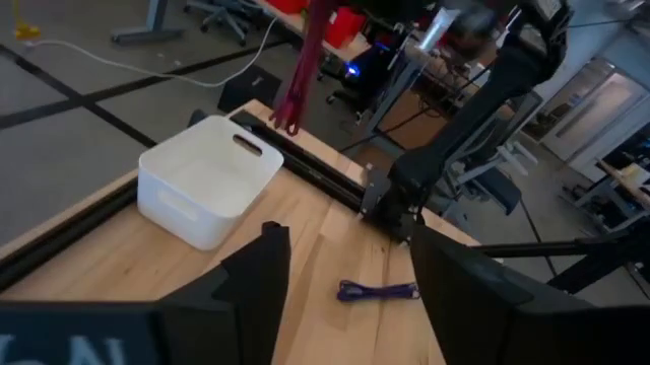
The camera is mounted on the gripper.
Prompt: Please tell me the depth of the white bin at column 204, row 175 as seen from the camera. Roughly is fine. Use a full sentence.
Response: The camera depth at the white bin at column 204, row 175 is 53cm.

Prompt: Is the white bin at column 204, row 175's width bigger than 7cm? (yes/no)
Response: Yes.

